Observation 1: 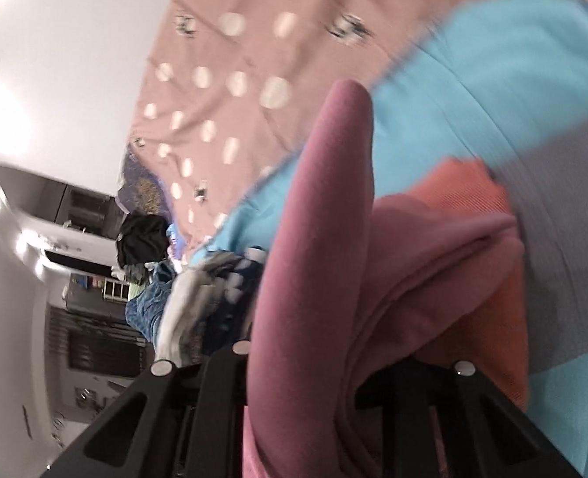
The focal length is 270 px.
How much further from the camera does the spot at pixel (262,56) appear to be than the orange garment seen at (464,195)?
about 36.0 centimetres
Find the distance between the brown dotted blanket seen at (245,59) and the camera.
about 57.0 centimetres
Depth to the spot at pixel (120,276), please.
about 291.7 centimetres
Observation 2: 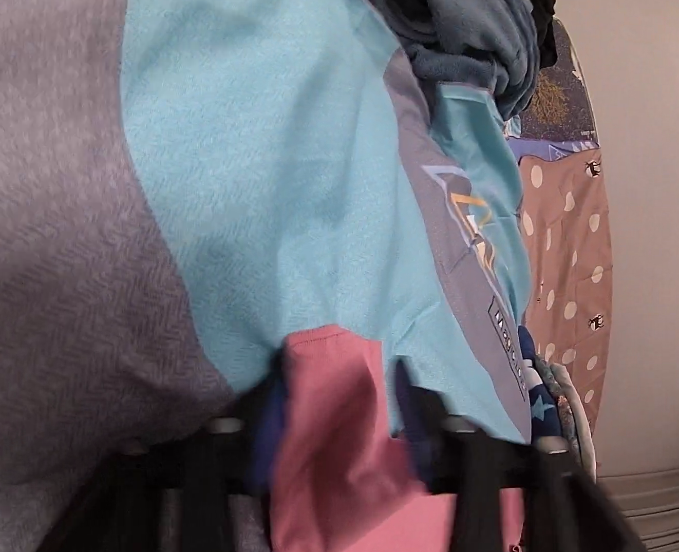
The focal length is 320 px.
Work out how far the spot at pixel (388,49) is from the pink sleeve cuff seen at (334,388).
about 29.6 centimetres
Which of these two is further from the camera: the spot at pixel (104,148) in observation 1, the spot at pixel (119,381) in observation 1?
the spot at pixel (119,381) in observation 1
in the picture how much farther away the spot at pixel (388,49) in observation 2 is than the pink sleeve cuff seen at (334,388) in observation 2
about 12.4 centimetres
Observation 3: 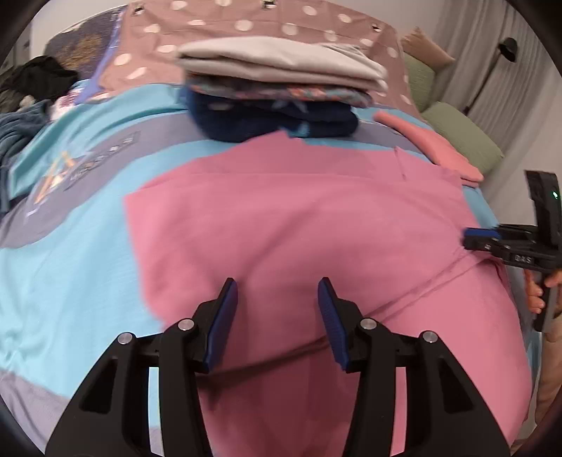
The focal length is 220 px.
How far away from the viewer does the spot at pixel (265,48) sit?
about 14.0 centimetres
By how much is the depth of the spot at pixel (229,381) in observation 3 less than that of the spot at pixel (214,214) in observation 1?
61.2 centimetres
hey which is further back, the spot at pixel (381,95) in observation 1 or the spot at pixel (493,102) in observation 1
the spot at pixel (381,95) in observation 1
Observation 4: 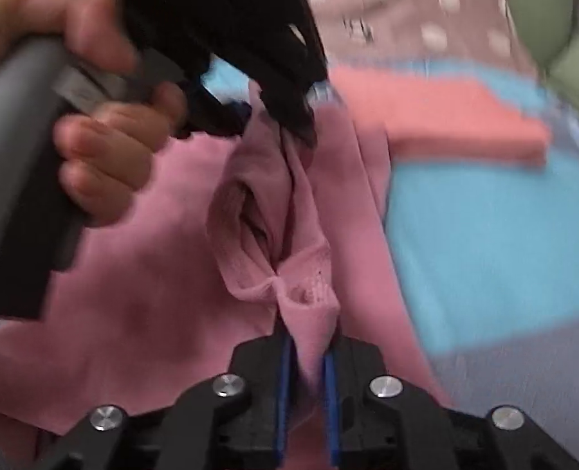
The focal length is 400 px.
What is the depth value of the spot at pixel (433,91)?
about 36.5 centimetres
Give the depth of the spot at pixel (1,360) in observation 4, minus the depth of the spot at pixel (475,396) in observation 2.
-14.9 centimetres
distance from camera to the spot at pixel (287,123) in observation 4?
about 21.3 centimetres
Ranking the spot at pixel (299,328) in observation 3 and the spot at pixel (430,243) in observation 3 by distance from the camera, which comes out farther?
the spot at pixel (430,243) in observation 3
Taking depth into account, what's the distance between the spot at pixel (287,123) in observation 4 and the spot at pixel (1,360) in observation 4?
about 18.8 centimetres
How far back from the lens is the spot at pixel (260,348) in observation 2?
about 10.3 centimetres
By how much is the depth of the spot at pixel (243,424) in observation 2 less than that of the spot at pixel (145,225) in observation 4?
11.3 centimetres
